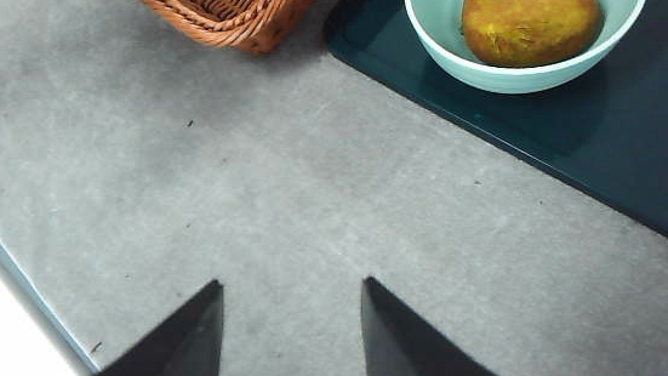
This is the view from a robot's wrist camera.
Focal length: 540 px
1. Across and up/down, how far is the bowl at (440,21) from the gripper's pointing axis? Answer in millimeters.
It's 91 millimeters right and 34 millimeters up.
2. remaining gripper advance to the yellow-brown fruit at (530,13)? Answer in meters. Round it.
That'd be 0.20 meters.
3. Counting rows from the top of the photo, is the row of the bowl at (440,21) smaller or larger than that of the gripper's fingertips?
The row number is smaller for the bowl at (440,21).
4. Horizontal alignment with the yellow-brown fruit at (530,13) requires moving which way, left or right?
The answer is right.
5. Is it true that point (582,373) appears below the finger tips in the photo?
Yes.
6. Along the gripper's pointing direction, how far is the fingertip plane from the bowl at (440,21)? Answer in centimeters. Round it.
I'd say 24 centimeters.
